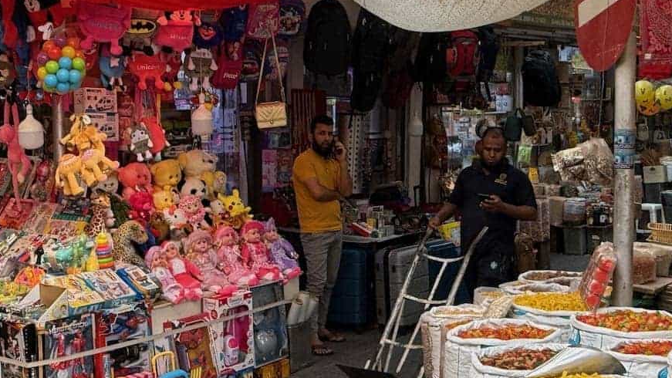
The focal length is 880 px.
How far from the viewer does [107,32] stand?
5.89 metres

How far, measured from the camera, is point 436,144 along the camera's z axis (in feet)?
34.9

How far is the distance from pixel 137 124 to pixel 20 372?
1999 mm

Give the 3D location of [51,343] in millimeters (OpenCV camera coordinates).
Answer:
(-1698, 925, 5308)

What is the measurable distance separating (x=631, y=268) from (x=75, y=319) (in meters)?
3.27

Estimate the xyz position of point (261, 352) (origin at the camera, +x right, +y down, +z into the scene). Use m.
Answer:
(-0.56, 1.23, 6.62)

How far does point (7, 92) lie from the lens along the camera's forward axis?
20.7 ft

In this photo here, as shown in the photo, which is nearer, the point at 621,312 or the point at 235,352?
the point at 621,312

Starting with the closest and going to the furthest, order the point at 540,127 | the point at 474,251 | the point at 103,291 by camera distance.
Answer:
the point at 103,291, the point at 474,251, the point at 540,127

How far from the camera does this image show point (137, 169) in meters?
6.41

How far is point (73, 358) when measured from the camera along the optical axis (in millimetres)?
5410

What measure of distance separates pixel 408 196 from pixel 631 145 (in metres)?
5.99

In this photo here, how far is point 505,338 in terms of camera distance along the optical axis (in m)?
4.19

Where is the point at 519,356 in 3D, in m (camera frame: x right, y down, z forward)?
(0.80, 0.73, 3.78)

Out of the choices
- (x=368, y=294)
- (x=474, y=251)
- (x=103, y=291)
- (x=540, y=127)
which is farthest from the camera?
(x=540, y=127)

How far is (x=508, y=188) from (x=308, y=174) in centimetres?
177

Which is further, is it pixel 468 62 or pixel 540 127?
pixel 540 127

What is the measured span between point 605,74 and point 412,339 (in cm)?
1067

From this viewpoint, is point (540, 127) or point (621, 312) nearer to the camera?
point (621, 312)

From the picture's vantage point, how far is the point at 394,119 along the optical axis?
33.3 feet

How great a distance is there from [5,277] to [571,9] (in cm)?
738

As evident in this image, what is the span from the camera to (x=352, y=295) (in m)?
8.18

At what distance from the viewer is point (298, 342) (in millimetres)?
7101
